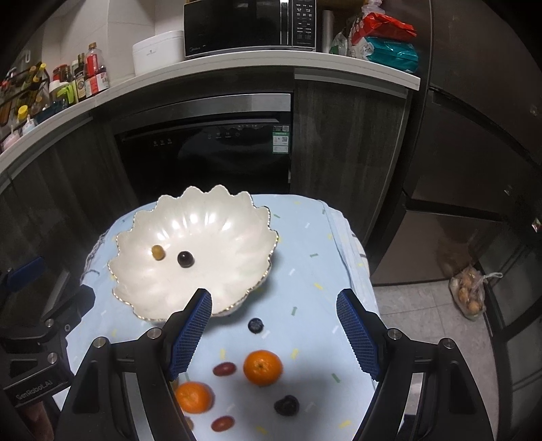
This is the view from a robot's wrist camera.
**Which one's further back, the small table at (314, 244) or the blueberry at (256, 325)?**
the small table

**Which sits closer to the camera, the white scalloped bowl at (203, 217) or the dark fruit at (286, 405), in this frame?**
the dark fruit

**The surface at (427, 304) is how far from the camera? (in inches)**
around 29.5 in

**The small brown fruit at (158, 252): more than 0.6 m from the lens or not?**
no

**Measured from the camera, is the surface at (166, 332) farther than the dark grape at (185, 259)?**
no

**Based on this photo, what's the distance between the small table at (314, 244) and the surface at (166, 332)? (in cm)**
around 32.6 cm

